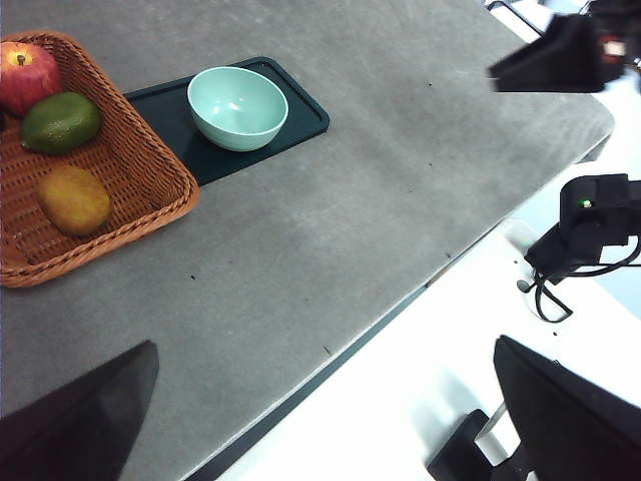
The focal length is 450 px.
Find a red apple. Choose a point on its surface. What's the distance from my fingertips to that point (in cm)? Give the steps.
Where the fingertips would meet: at (331, 350), depth ≈ 12.3 cm
Red apple: at (27, 76), depth ≈ 45.8 cm
Ahead = object depth - fingertip depth = 45.8 - 12.3 = 33.5 cm
Right of the fingertips ≈ -30.3 cm
Down from the fingertips ≈ -19.5 cm
Straight-line distance = √(ahead² + right² + down²) = √(33.5² + (-30.3)² + (-19.5)²) = 49.2 cm
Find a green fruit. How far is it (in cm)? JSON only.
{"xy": [60, 120], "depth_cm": 45.9}
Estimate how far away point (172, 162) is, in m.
0.46
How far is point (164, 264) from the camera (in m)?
0.47
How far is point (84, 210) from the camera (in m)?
0.42
